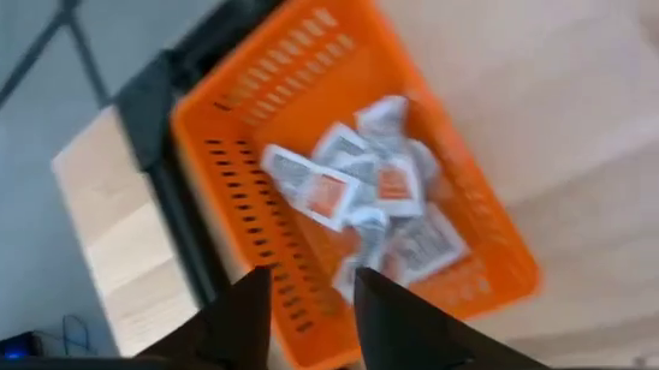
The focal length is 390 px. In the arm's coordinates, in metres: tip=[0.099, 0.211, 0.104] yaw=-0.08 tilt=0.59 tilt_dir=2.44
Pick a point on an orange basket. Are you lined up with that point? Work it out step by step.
Orange basket: at (320, 61)
Where the gripper would land: (395, 252)
Offset right in the picture ≈ -0.037 m
Offset up in the picture ≈ 0.101 m
Picture right, in the arm's axes = (cos(yaw), sin(yaw)) = (cos(-0.08), sin(-0.08)) = (0.997, -0.080)
Picture up, in the arm's axes = (-sin(yaw), cos(yaw)) = (0.080, 0.997)
Move = offset right · picture right + offset up · picture up = -0.037 · (0.997, -0.080) + 0.101 · (0.080, 0.997) = (-0.029, 0.104) m
Goal = tip + move = (0.099, 0.211) + (-0.029, 0.104) = (0.070, 0.315) m
Distance to move = √((-0.029)² + 0.104²) = 0.108 m
Lined up (within 0.02 m)? 0.108 ≥ 0.02, so no
